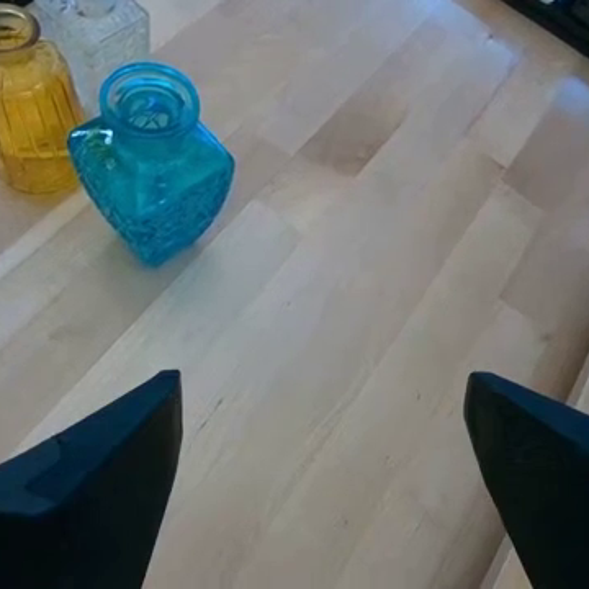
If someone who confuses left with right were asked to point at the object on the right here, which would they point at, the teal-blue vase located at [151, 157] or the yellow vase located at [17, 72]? the yellow vase
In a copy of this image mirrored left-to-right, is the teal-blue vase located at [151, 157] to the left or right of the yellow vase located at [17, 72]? left
